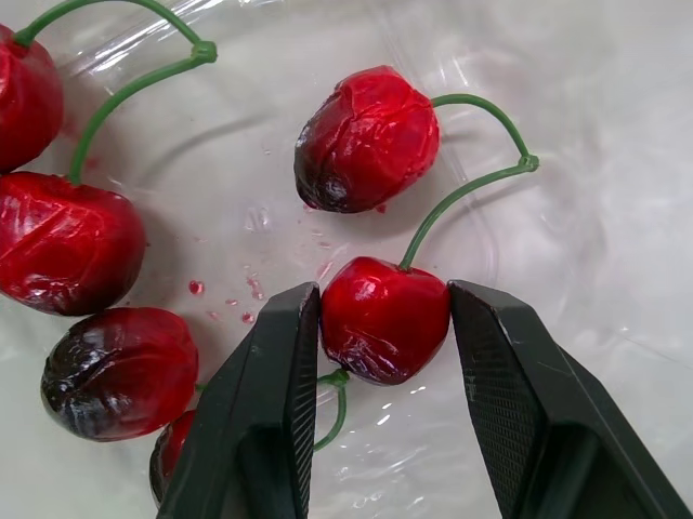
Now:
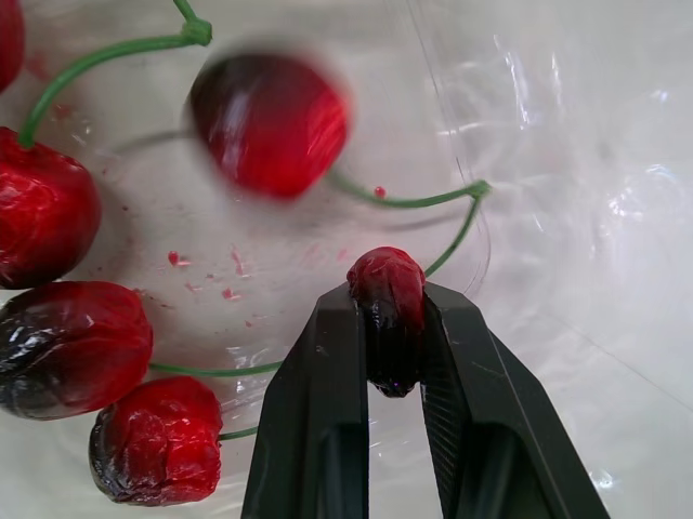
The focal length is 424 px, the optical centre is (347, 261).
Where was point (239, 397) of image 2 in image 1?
hidden
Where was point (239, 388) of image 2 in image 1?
hidden
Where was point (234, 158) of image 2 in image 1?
moved
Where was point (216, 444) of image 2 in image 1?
hidden
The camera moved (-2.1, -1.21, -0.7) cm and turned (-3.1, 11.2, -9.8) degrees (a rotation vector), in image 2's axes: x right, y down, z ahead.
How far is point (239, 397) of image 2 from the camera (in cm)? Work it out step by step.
Same point in image 1: hidden, so can't triangulate
Depth by eye ≈ 12.0 cm
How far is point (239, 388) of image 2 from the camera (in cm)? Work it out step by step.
Same point in image 1: hidden, so can't triangulate
Depth by eye ≈ 12.0 cm
